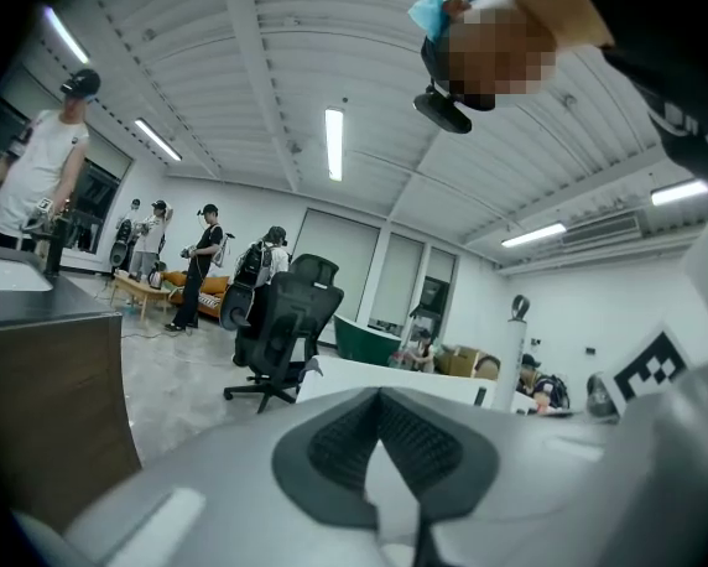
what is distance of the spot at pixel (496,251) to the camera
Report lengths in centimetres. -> It's about 341.3 centimetres away.
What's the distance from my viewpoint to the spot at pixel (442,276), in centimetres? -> Roughly 380.7 centimetres from the viewpoint.
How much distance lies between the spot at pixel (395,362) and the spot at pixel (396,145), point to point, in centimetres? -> 265.4 centimetres or so.
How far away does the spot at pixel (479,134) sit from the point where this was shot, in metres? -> 1.375 metres.
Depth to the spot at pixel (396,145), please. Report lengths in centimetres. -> 195.3 centimetres from the camera.
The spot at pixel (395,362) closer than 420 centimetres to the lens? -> yes
